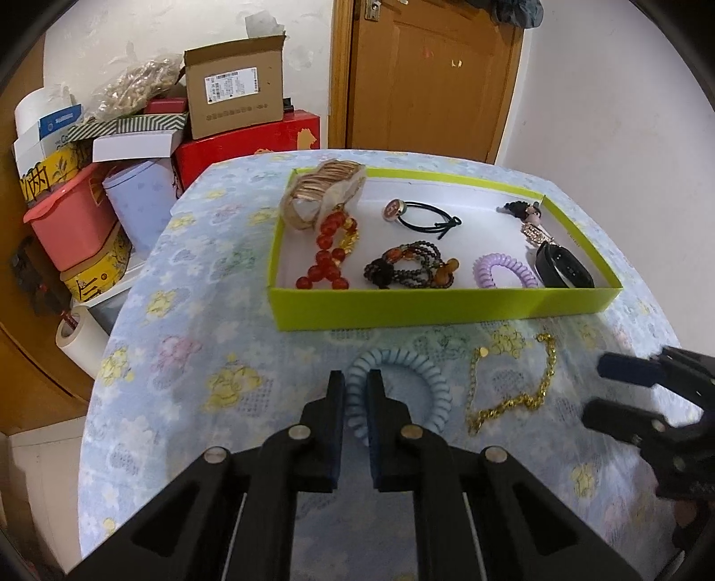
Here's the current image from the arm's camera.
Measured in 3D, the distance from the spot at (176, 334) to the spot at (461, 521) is 16.8 cm.
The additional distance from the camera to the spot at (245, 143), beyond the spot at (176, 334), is 43.7 cm.
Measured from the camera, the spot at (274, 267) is 14.3 cm away.
